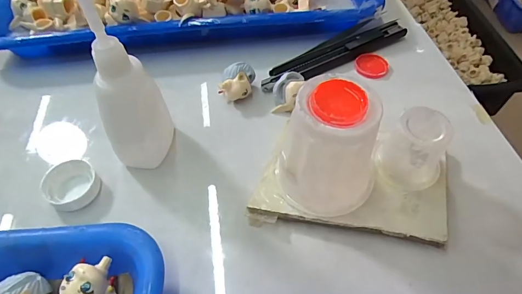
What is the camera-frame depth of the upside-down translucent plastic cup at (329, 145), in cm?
18.0
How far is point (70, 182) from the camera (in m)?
0.204
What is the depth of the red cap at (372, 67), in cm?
27.7
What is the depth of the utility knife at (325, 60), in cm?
27.8
